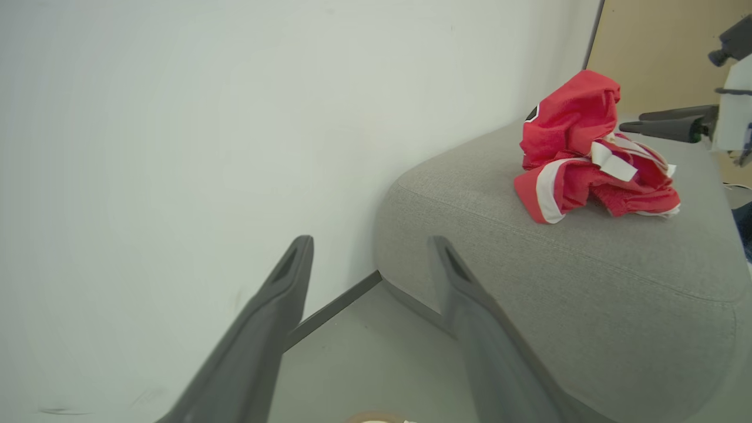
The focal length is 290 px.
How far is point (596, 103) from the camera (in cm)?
36.4
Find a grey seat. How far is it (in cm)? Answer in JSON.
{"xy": [620, 291], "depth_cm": 33.9}
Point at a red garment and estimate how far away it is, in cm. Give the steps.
Location: (583, 160)
Edge pixels: (590, 70), (597, 198)
Span in the image = √((597 − 590)² + (198 − 70)²) = 128 px
Real span ≈ 17.1 cm
Depth = focal length × real span ÷ span in the image = 290 × 17.1 ÷ 128 = 38.7 cm
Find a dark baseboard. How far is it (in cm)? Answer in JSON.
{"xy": [309, 328], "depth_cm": 63.1}
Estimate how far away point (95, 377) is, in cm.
35.8
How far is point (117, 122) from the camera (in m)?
0.291
